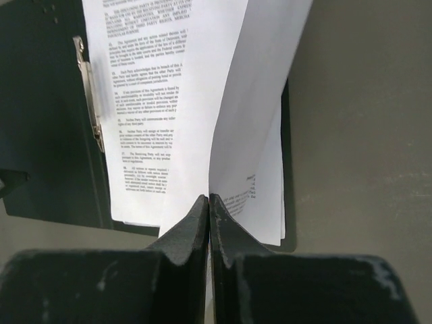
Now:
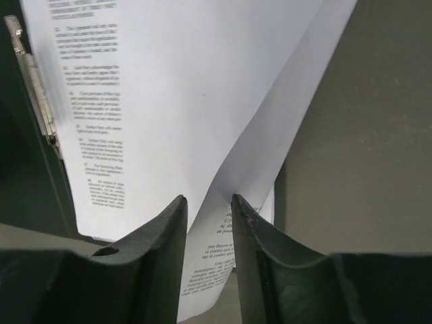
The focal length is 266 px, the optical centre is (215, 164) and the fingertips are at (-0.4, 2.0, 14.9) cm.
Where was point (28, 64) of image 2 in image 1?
[87, 69]
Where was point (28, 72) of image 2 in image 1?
[86, 76]
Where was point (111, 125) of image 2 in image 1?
[146, 116]
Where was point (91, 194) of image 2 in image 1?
[125, 180]
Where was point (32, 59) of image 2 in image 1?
[89, 65]
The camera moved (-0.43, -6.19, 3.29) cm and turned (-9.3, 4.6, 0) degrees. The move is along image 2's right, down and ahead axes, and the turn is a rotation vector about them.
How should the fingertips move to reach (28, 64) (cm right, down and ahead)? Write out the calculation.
Same point in image 1: (87, 69)
Lens distortion: small
With the camera's turn undone = (87, 69) rotated by (9.3, -4.6, 0) degrees = (48, 11)
Disparity in y = 11 - 64 = -53 px
Pixels from centre = 11 - 164 = -153 px
Depth = (focal length × move down - pixels from centre × move ahead) / disparity = (266 × (-6.19) - (-153) × 3.29) / (-53) = (-1646.54 - (-503.37)) / (-53) = -1143.17 / (-53) = 21.6 cm
Right of the camera ≈ -15.5 cm
Down from the camera ≈ -8.3 cm
Offset = (right, down, depth) - fingertips = (-15.5, -8.3, 21.6) - (-0.4, 2.0, 14.9) = (-15.1, -10.3, 6.7) cm
Between the fingers? no
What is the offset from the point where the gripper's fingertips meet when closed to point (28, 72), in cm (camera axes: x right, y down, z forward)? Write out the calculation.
Same point in image 1: (86, 76)
Lens distortion: small
With the camera's turn undone = (86, 76) rotated by (9.3, -4.6, 0) degrees = (48, 19)
Disparity in y = 19 - 72 = -53 px
Pixels from centre = 19 - 164 = -145 px
Depth = (focal length × move down - pixels from centre × move ahead) / disparity = (266 × (-6.19) - (-145) × 3.29) / (-53) = (-1646.54 - (-477.05)) / (-53) = -1169.49 / (-53) = 22.1 cm
Right of the camera ≈ -15.8 cm
Down from the camera ≈ -7.8 cm
Offset = (right, down, depth) - fingertips = (-15.8, -7.8, 22.1) - (-0.4, 2.0, 14.9) = (-15.4, -9.8, 7.2) cm
Between the fingers? no
